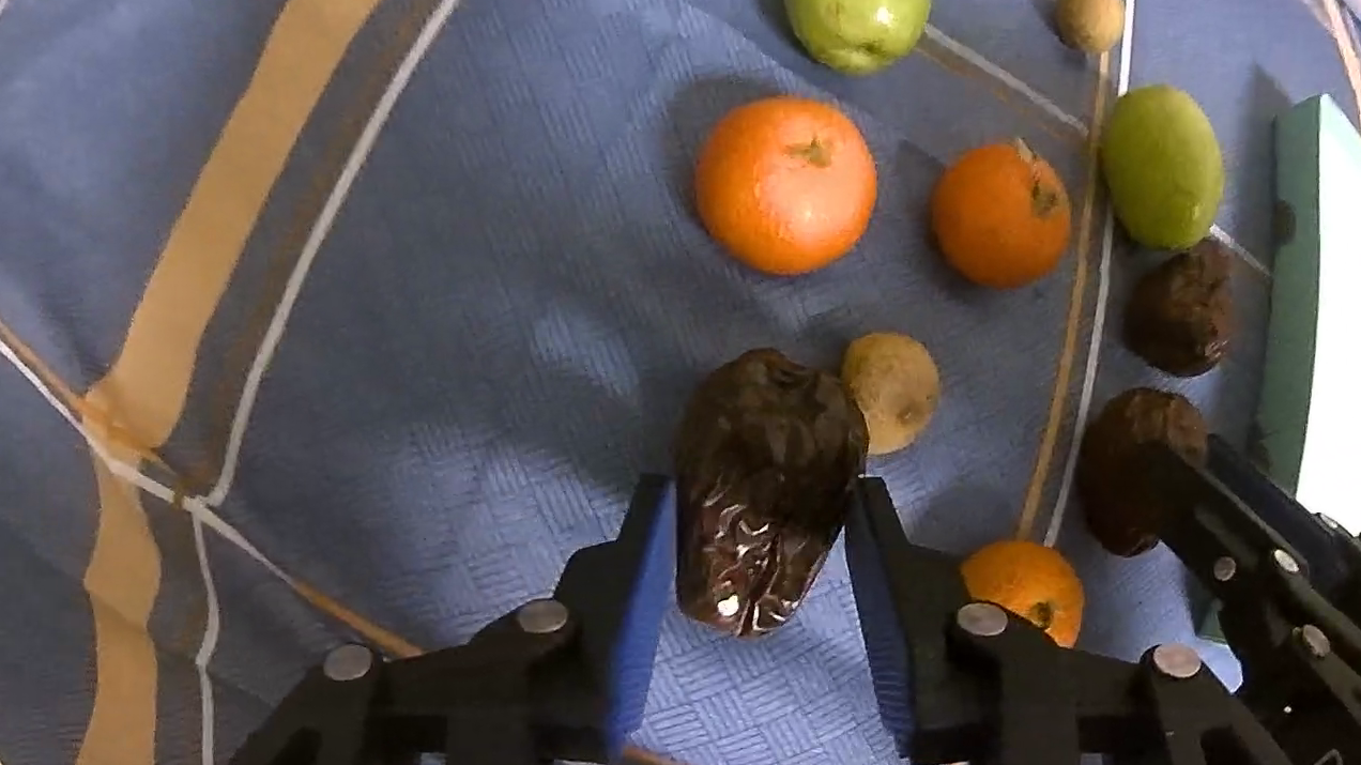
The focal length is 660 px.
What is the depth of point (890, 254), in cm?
17.0
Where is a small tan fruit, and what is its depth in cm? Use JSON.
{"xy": [890, 394], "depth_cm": 14.8}
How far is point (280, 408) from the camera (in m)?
0.129
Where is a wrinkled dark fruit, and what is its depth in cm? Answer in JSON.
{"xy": [767, 490], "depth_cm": 12.3}
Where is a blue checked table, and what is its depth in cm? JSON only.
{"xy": [316, 231], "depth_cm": 13.8}
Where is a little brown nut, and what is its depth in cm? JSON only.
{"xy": [1088, 14], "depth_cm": 18.4}
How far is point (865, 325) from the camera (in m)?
0.166
